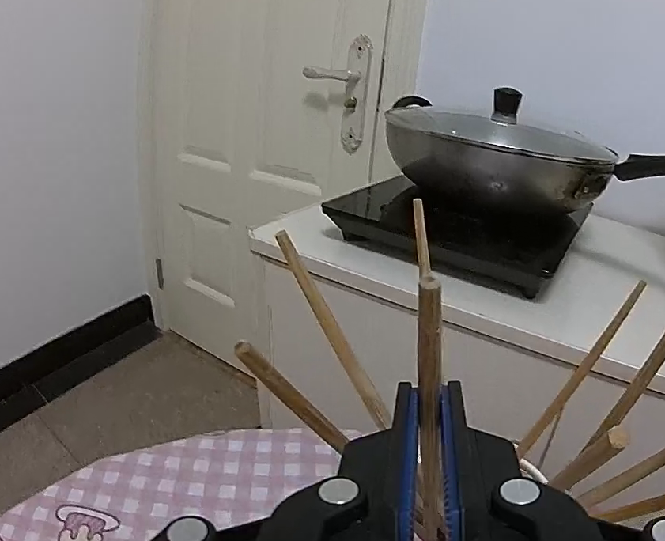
the spot at pixel (x=104, y=209) depth from viewpoint: 5.0 feet.
farther item, the spot at pixel (x=85, y=211) vs the spot at pixel (x=635, y=157): The spot at pixel (x=85, y=211).
the spot at pixel (x=304, y=194) depth value: 3.9 feet.
the spot at pixel (x=101, y=314) distance from lens: 5.3 feet.
viewer distance to the spot at pixel (x=107, y=238): 5.1 feet.
